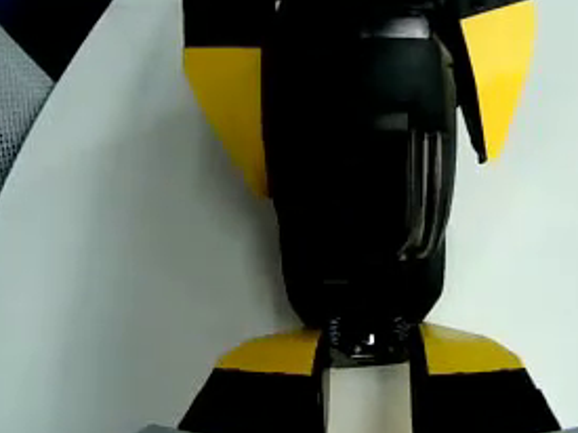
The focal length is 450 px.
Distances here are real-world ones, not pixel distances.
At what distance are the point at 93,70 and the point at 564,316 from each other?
0.275 m

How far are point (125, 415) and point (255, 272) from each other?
72mm

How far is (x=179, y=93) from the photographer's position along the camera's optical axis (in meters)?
0.221

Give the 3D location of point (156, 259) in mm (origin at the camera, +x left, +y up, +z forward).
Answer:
(52, -18, 170)

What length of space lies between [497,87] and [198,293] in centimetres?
12.1

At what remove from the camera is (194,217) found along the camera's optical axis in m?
0.177

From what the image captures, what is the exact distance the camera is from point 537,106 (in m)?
0.175

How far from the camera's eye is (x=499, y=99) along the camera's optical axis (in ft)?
0.372

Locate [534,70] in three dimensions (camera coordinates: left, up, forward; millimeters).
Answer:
(-121, 69, 187)

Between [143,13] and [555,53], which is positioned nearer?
[555,53]

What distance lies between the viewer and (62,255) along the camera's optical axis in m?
0.178

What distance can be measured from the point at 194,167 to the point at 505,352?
14.5 centimetres

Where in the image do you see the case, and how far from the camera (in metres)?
(362,150), 0.098 metres

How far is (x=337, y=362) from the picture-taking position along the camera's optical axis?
5.03 inches

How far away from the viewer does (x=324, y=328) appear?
0.396ft

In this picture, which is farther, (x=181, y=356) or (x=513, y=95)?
(x=181, y=356)

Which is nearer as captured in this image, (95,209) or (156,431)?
(156,431)

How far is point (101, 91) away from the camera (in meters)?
0.235
